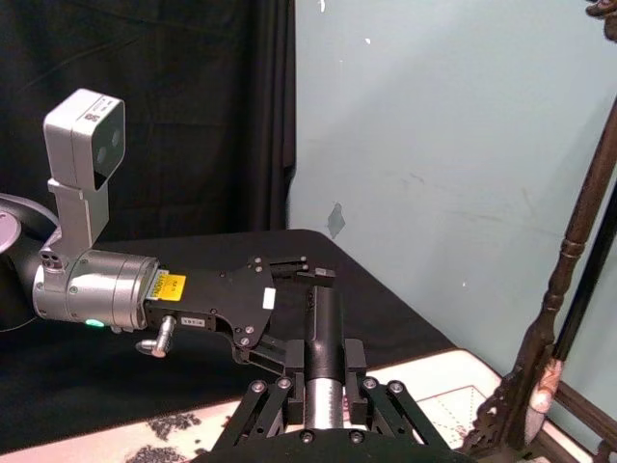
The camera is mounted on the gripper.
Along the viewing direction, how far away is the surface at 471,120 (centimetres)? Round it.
roughly 45 cm

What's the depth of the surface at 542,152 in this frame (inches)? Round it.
roughly 15 in

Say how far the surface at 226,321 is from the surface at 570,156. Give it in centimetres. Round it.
roughly 34 cm

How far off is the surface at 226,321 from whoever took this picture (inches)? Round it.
roughly 12 in

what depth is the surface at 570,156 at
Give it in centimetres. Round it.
roughly 35 cm

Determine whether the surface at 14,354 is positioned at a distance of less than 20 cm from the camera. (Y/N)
N

